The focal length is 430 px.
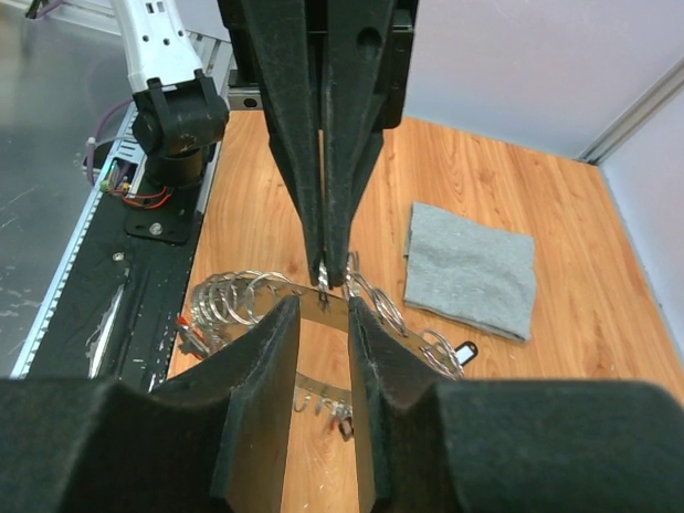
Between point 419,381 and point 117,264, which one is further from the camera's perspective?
point 117,264

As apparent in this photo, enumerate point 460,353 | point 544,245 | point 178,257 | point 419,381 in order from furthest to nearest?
point 544,245 → point 460,353 → point 178,257 → point 419,381

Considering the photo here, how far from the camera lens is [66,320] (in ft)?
1.375

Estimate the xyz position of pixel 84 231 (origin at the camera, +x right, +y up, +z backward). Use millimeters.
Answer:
(-285, 27, -472)

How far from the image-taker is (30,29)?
1.975 feet

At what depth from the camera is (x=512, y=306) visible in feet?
1.845

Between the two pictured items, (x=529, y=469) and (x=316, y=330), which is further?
(x=316, y=330)

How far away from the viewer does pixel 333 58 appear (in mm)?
132

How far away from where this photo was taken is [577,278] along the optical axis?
2.187ft

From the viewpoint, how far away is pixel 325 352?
0.484 m

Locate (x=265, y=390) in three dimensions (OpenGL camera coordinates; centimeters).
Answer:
(-1.6, -2.9, -9.3)

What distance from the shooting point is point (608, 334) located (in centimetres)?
62.4

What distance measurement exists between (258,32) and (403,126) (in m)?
0.641

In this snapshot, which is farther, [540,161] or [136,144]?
[540,161]

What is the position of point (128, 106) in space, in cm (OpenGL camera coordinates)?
(-29.3, 20.6, -58.3)

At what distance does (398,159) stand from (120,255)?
42.8cm

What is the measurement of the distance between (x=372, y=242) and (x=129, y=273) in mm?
299

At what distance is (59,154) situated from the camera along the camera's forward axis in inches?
20.19

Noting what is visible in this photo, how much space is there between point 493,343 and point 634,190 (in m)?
0.483

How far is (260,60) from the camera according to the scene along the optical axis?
133 millimetres

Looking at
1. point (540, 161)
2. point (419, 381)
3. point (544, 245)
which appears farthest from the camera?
point (540, 161)

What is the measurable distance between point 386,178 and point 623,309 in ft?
1.375

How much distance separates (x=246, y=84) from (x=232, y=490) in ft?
0.541
